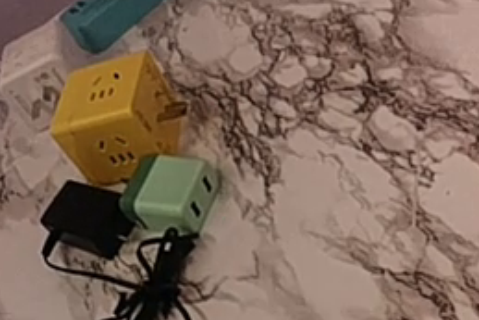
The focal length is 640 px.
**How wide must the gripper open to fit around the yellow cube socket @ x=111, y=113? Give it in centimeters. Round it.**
About 8 centimeters across.

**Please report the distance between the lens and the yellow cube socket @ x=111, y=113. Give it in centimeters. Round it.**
Depth: 36 centimeters.

